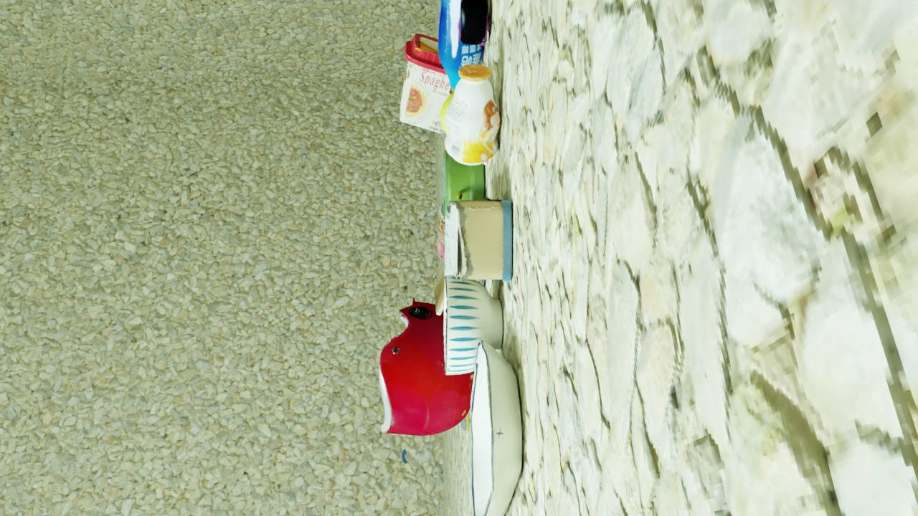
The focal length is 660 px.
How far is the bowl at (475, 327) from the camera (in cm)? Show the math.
Opposite edges: (468, 280), (468, 373)
True size ≈ 10.9 cm
Size in pixels = 373 - 280 = 93 px
Distance = focal length * true size / size in pixels = 660 * 10.9 / 93 = 77.4 cm
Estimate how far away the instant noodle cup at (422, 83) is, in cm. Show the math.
Opposite edges: (430, 36), (422, 128)
True size ≈ 14.9 cm
Size in pixels = sqrt((430 - 422)^2 + (128 - 36)^2) = 92 px
Distance = focal length * true size / size in pixels = 660 * 14.9 / 92 = 106.9 cm
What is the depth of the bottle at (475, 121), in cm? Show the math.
Opposite edges: (479, 64), (465, 165)
True size ≈ 11.4 cm
Size in pixels = sqrt((479 - 465)^2 + (165 - 64)^2) = 102 px
Distance = focal length * true size / size in pixels = 660 * 11.4 / 102 = 73.8 cm
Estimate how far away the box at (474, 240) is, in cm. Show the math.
Opposite edges: (478, 200), (478, 280)
True size ≈ 9.0 cm
Size in pixels = 280 - 200 = 80 px
Distance = focal length * true size / size in pixels = 660 * 9.0 / 80 = 74.2 cm
